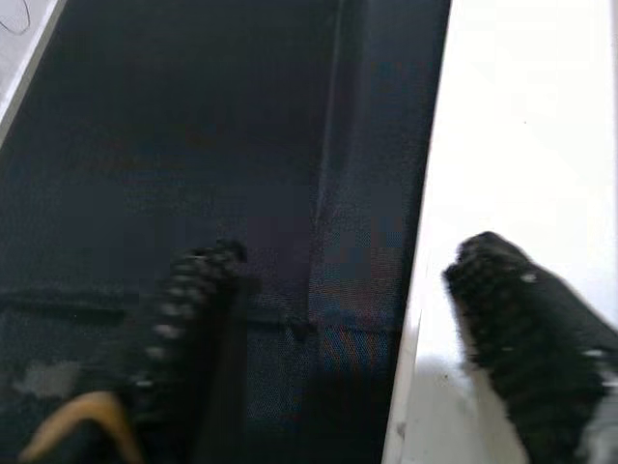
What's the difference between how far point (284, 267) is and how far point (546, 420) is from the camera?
About 5.1 cm.
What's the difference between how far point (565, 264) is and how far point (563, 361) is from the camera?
About 4.8 cm.
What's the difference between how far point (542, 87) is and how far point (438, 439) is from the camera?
About 3.6 cm.
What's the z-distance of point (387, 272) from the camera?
I'd say 10.9 cm.
